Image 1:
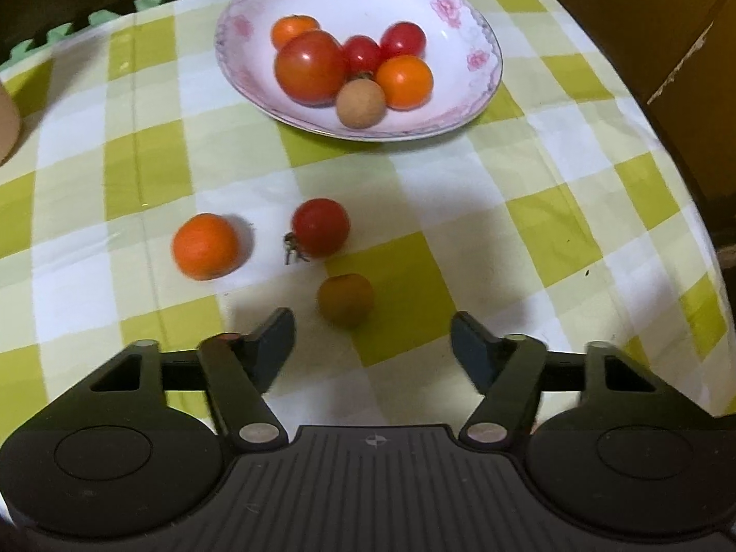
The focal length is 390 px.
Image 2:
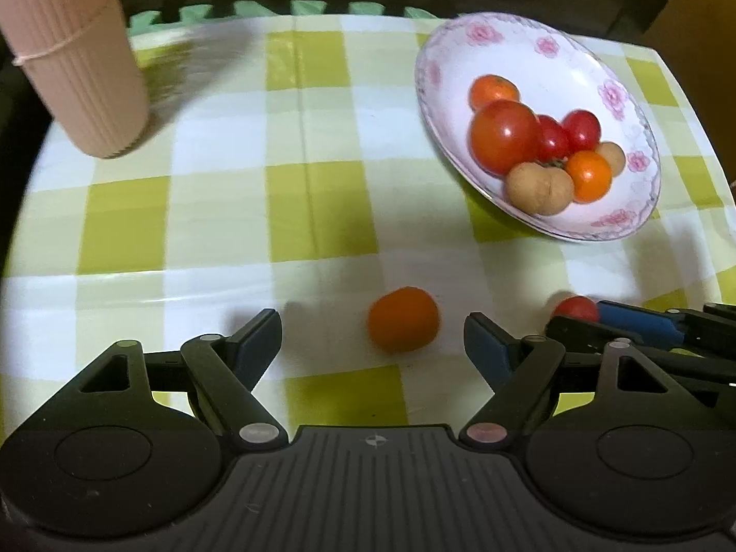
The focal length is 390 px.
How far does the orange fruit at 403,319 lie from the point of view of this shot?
The depth of the orange fruit at 403,319 is 16.1 centimetres.

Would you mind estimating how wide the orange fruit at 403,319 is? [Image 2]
The width of the orange fruit at 403,319 is 3.3 centimetres.

